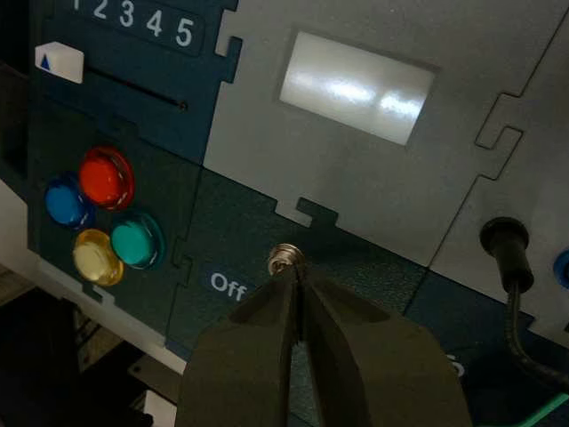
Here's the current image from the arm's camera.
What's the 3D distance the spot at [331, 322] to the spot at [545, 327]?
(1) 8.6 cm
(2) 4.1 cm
(1) 8.6 cm
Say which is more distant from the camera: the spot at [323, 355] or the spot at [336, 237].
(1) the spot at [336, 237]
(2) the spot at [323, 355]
(1) the spot at [336, 237]
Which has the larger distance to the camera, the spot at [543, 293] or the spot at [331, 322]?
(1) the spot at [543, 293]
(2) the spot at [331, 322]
(1) the spot at [543, 293]
